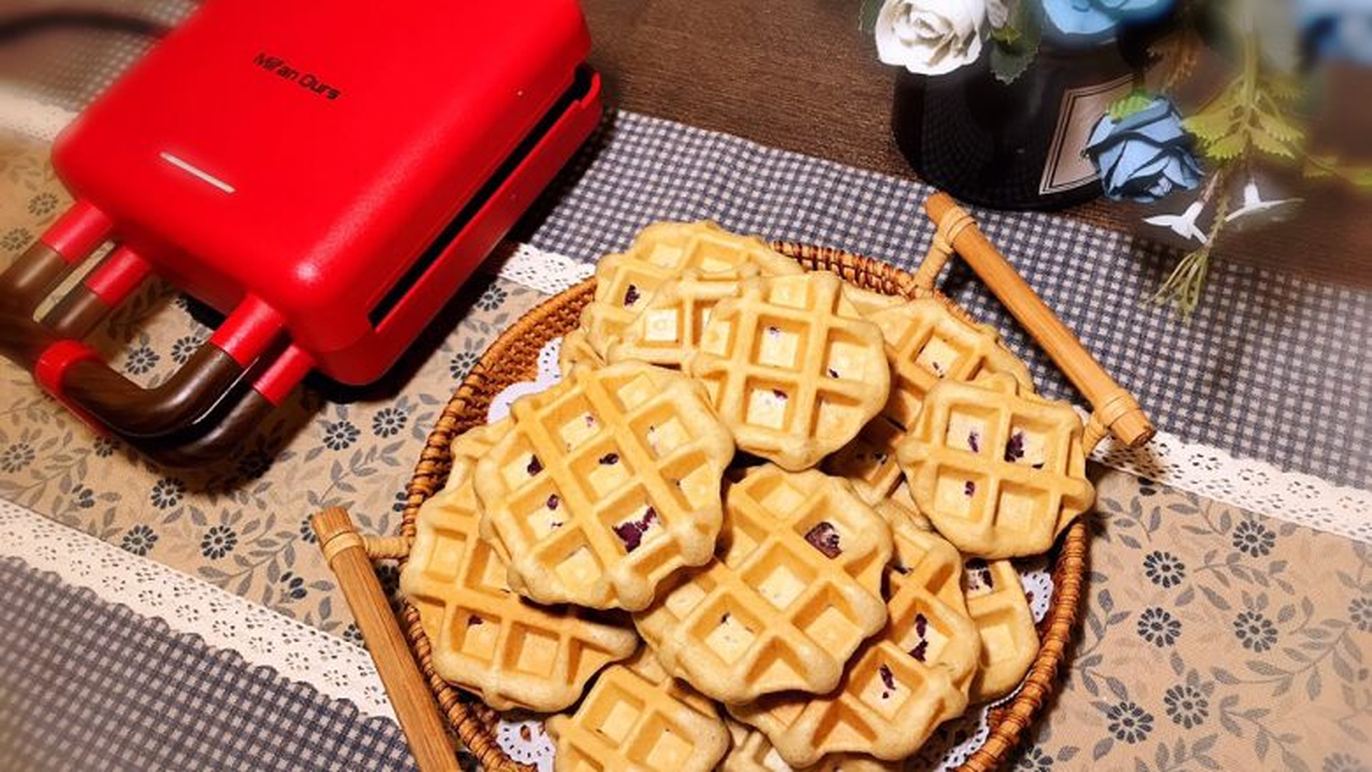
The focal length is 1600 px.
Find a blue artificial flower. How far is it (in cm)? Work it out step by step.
Pixel: (1144, 153)
Endpoints: (1086, 150), (1198, 160)
Size in the image = sqrt((1198 - 1086)**2 + (160 - 150)**2) = 112 px
Actual size ~ 4.7 cm
Distance = focal length * actual size / size in the image = 1600 * 4.7 / 112 = 67.1 cm
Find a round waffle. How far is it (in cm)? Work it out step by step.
Pixel: (493, 612)
Endpoints: (426, 503), (563, 707)
Size in the image = sqrt((563 - 426)**2 + (707 - 503)**2) = 246 px
Actual size ~ 10.1 cm
Distance = focal length * actual size / size in the image = 1600 * 10.1 / 246 = 65.7 cm
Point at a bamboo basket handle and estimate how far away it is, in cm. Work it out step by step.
Pixel: (1035, 322)
Endpoints: (924, 203), (1145, 442)
Size in the image = sqrt((1145 - 924)**2 + (442 - 203)**2) = 326 px
Actual size ~ 14.4 cm
Distance = focal length * actual size / size in the image = 1600 * 14.4 / 326 = 70.7 cm
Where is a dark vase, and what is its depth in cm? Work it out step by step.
Pixel: (1010, 127)
Endpoints: (901, 148), (1128, 92)
Size in the image = sqrt((1128 - 901)**2 + (148 - 92)**2) = 234 px
Actual size ~ 11.2 cm
Distance = focal length * actual size / size in the image = 1600 * 11.2 / 234 = 76.6 cm
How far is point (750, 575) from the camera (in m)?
0.624
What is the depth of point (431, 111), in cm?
74.9
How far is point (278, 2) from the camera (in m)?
0.788
